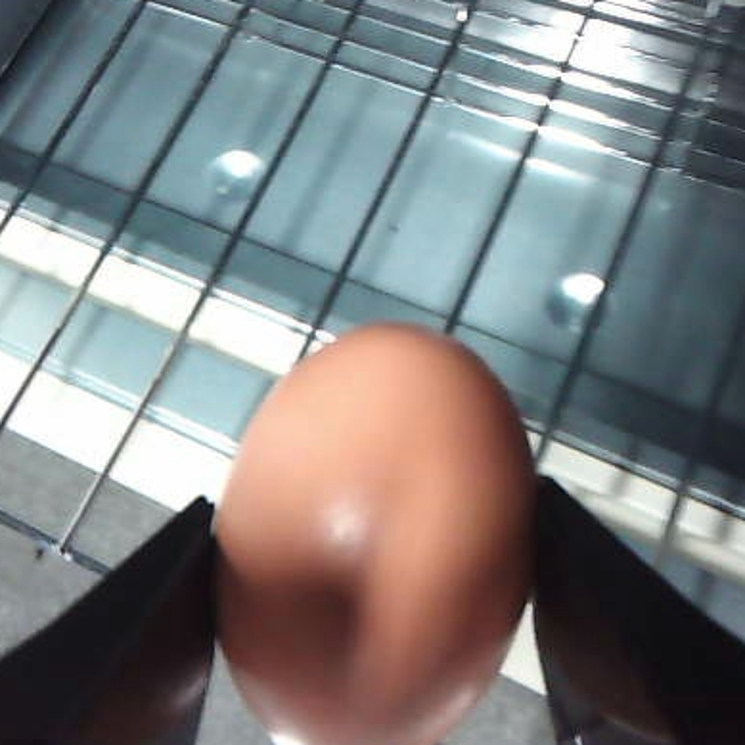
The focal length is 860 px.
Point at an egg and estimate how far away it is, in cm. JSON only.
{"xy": [374, 531], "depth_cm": 9.8}
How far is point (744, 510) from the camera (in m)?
0.194
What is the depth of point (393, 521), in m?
0.099
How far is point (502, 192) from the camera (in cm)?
23.3
